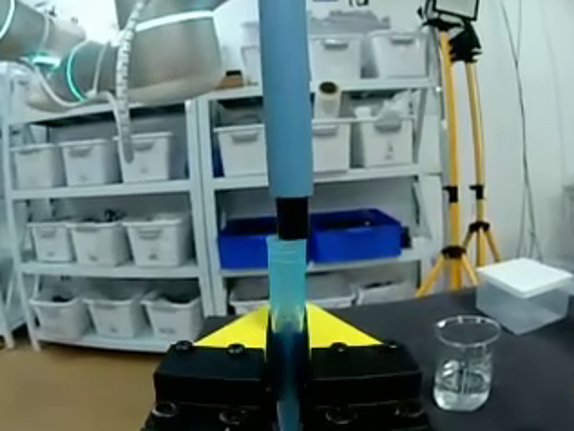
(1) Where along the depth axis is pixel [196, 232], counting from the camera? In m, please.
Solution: 1.771 m.
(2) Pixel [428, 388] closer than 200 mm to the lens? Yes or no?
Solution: No.
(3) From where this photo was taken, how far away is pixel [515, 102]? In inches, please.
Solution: 86.4 in.
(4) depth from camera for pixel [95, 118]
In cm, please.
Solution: 203.6 cm.
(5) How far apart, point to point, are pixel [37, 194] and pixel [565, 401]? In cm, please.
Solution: 220.2 cm.
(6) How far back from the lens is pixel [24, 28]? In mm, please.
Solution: 429 mm.
